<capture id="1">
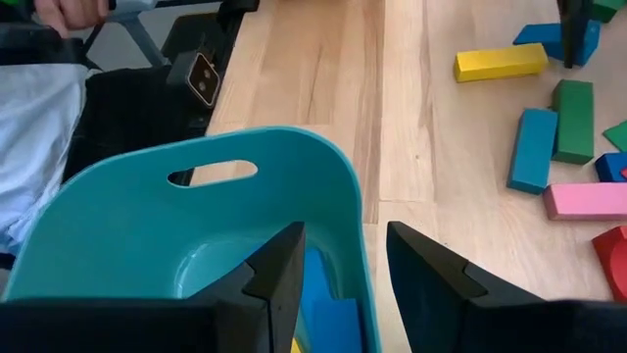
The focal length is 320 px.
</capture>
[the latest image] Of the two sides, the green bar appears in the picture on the right.
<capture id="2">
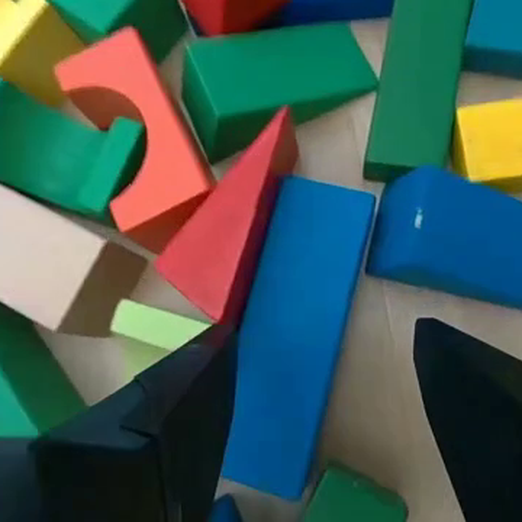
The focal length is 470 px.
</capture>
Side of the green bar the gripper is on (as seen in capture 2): left
